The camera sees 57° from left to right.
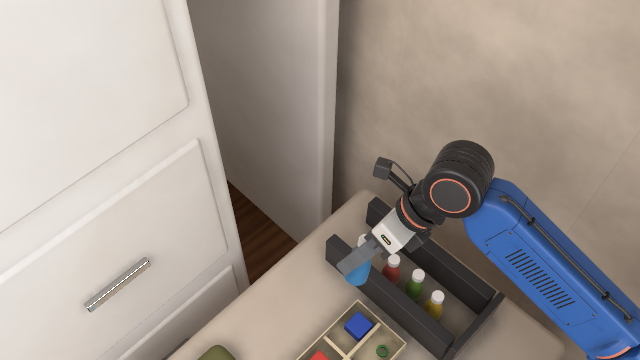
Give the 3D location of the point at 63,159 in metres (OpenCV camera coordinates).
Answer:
(-0.361, -0.029, 0.832)

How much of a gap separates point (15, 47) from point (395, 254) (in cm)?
85.2

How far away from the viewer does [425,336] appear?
1.222 meters

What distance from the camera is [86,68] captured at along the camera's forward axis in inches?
30.19

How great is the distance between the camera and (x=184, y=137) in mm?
1018

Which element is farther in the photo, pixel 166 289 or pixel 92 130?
pixel 166 289

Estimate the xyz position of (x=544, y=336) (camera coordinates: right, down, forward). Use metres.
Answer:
(0.487, 0.339, 1.281)

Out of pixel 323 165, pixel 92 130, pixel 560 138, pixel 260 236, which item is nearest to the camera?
pixel 92 130

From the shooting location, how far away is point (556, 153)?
1177mm

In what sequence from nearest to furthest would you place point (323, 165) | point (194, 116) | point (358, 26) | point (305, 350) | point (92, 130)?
point (92, 130) < point (194, 116) < point (305, 350) < point (358, 26) < point (323, 165)

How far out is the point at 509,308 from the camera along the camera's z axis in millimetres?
1317

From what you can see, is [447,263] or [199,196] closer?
[199,196]

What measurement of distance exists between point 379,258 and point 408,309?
19.1 cm

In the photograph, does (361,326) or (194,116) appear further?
(361,326)

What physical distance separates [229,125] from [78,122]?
1129 mm

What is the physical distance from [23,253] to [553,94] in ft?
3.095

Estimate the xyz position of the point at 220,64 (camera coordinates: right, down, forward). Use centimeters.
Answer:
(-28.5, -33.1, 169.6)

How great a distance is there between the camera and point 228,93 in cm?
178.1

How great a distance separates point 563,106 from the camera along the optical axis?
109.3 cm

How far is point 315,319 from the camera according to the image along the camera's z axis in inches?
51.21

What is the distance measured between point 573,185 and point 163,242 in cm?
82.8

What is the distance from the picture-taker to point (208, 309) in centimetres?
149.9

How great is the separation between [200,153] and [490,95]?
0.598 metres
